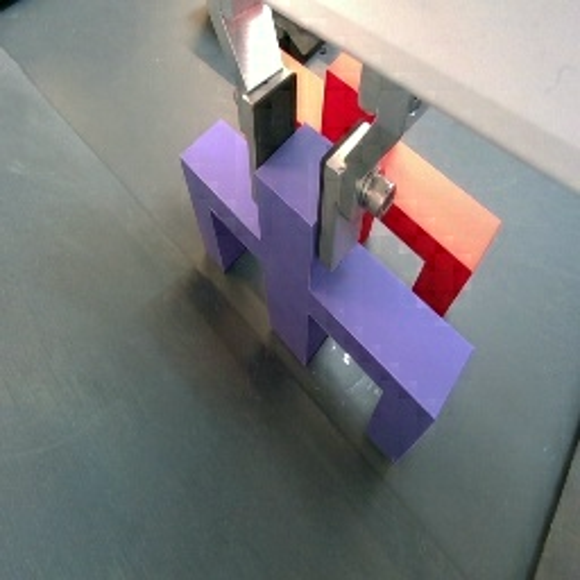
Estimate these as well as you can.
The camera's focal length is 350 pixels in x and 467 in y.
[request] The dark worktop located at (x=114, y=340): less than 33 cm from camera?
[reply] Yes
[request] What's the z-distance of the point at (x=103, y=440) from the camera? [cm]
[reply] 19.6 cm
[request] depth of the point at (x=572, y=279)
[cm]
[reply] 23.8 cm
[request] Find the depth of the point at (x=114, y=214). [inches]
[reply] 9.6 in
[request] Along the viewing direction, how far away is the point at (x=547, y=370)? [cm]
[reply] 21.5 cm
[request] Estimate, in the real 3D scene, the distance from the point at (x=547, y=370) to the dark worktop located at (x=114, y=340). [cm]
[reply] 26.6 cm
